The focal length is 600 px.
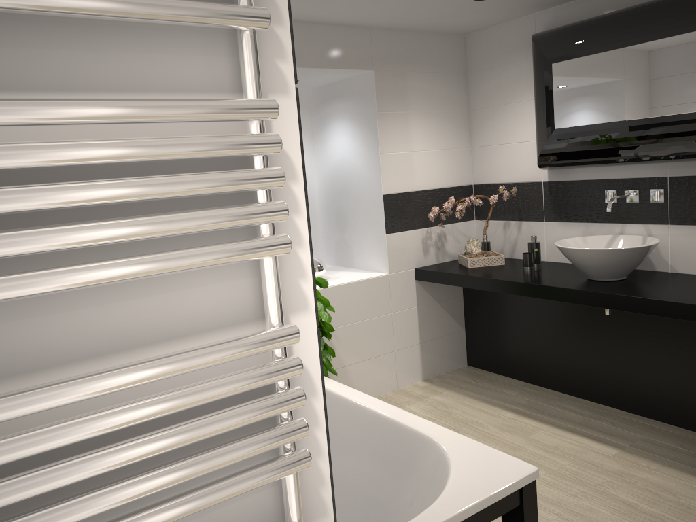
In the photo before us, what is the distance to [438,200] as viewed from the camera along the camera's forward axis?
14.7 feet

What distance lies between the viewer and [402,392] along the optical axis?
14.0 ft

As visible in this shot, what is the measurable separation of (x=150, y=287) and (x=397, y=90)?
3810mm

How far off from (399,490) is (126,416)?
6.02 feet

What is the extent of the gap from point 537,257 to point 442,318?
96 cm

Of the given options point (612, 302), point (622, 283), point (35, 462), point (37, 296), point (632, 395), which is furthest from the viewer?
point (632, 395)

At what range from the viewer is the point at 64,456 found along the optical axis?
55 centimetres

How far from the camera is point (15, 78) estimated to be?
517mm

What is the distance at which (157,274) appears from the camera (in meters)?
0.55

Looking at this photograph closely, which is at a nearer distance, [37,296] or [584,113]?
[37,296]

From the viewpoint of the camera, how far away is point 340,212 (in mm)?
4615

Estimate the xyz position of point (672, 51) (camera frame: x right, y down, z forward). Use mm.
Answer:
(1665, -974, 3090)

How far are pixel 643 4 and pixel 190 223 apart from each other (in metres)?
3.49

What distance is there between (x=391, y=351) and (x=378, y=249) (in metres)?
0.73

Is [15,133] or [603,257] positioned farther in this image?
[603,257]

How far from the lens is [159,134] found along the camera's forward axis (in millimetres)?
590

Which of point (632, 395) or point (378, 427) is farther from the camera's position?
point (632, 395)

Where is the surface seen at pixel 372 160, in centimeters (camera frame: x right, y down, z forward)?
(17, -56, 421)

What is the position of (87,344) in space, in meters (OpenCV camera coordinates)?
(-0.24, 0.10, 0.56)

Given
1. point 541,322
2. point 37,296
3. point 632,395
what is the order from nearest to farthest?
point 37,296 → point 632,395 → point 541,322

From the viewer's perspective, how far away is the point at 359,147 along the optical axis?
4319mm

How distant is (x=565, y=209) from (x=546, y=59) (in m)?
0.99

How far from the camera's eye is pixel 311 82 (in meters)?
4.39
